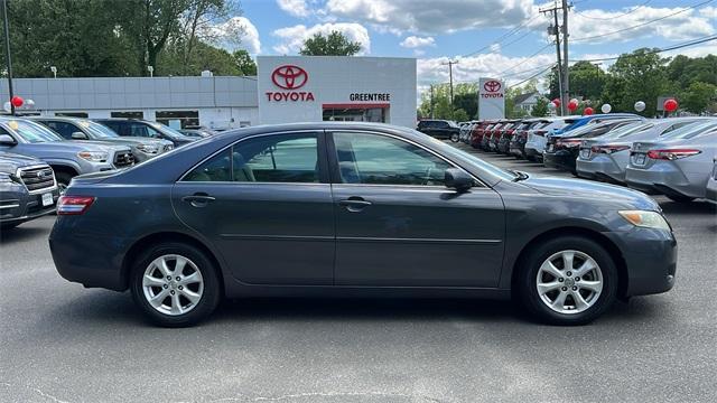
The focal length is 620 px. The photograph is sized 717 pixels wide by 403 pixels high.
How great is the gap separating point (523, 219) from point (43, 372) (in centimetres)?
345

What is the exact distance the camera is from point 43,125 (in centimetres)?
1293

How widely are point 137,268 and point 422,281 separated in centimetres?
219

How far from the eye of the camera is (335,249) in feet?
15.3

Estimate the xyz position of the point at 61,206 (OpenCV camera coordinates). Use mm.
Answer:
(-2346, 40, 4922)

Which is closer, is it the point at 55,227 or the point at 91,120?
the point at 55,227

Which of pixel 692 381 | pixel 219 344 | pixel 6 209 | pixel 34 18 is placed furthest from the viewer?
pixel 34 18

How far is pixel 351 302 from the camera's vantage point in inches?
211

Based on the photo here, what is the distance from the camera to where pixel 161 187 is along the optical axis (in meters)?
4.78

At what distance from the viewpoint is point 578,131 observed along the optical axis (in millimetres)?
15719

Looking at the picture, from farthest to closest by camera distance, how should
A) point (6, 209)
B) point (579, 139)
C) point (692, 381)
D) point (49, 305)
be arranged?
point (579, 139) → point (6, 209) → point (49, 305) → point (692, 381)

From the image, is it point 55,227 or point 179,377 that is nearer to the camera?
point 179,377

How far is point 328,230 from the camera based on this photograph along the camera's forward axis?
4656mm

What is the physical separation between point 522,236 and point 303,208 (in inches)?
64.4

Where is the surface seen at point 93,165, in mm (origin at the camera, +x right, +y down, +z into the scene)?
(-4663, -641, 10984)

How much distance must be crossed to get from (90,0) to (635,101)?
166 ft

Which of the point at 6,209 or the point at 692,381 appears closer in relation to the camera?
the point at 692,381

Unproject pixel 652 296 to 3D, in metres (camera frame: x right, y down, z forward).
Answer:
(2.57, 0.83, 5.45)

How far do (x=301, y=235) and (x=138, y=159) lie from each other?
9404mm

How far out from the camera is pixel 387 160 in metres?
4.77

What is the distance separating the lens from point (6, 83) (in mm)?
45469

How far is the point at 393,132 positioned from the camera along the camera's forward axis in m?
4.84

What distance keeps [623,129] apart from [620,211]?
34.5 feet
